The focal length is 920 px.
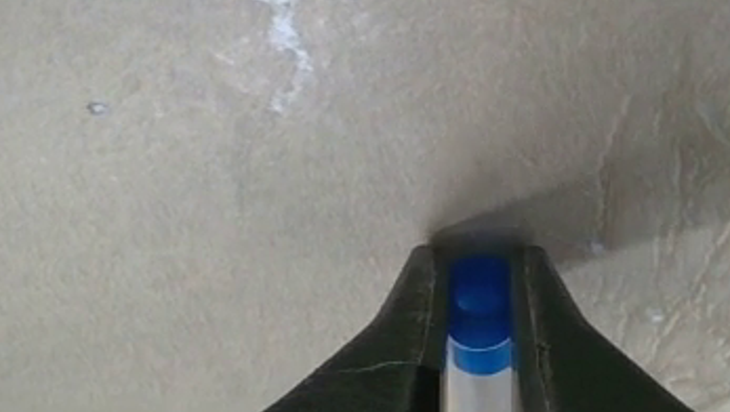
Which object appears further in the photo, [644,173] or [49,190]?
[49,190]

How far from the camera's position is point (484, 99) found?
131 mm

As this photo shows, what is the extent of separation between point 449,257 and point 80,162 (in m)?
0.06

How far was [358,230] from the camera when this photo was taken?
0.496 feet

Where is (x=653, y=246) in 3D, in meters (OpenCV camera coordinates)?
(0.047, 0.007, 0.144)

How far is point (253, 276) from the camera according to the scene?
162 millimetres

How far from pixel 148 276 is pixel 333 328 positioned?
0.03 metres

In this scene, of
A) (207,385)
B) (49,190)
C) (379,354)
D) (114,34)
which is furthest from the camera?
(207,385)

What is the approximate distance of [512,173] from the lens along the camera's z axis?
0.14 meters

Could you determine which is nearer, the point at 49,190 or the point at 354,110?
the point at 354,110

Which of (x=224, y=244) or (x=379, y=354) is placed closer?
(x=379, y=354)

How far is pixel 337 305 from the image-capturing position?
0.537ft

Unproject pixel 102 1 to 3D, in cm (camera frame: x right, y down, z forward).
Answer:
(-3.6, -2.8, 13.1)

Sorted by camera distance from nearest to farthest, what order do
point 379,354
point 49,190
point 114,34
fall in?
point 379,354 < point 114,34 < point 49,190

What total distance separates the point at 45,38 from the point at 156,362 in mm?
70

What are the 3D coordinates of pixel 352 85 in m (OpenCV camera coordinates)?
(-0.001, -0.018, 0.133)

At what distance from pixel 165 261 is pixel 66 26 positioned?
4.6 cm

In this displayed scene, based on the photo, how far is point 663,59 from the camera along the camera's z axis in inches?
4.79

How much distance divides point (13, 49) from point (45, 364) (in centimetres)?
7.2

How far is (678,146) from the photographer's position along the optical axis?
130mm

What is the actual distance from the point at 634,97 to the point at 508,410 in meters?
0.07

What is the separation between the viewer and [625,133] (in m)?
0.13

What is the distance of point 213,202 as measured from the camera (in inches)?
6.00
